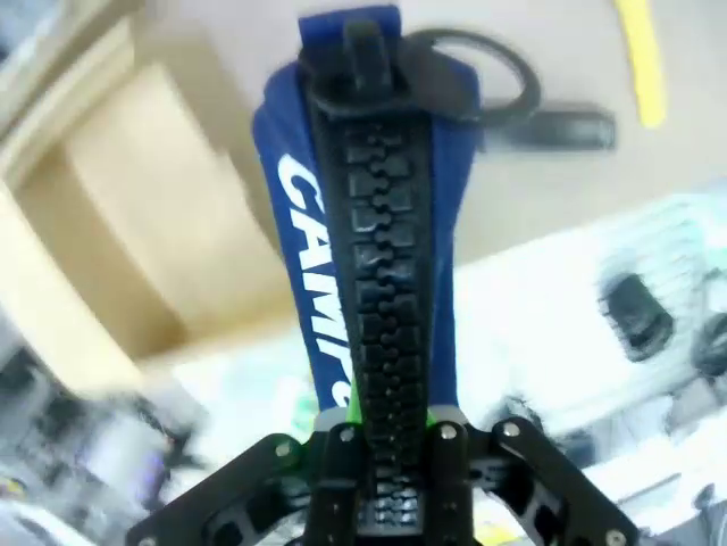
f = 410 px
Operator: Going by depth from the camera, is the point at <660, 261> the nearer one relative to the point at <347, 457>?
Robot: No.
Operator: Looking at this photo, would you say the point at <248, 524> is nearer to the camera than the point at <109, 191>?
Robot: Yes.
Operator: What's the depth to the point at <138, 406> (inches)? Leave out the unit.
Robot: 74.4
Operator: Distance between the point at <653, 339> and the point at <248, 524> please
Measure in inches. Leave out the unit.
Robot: 21.0
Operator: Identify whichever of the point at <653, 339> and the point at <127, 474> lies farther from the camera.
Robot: point at <127, 474>
